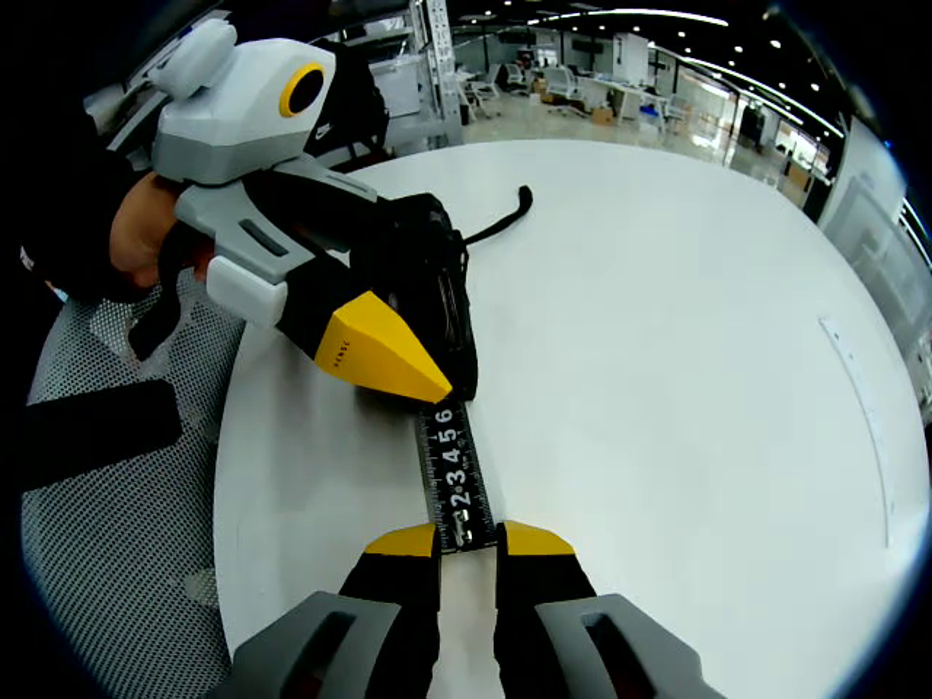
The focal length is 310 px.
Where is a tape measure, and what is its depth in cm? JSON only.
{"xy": [455, 488], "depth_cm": 11.6}
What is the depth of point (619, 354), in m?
0.166
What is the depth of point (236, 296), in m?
0.082
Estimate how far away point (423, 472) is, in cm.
13.9
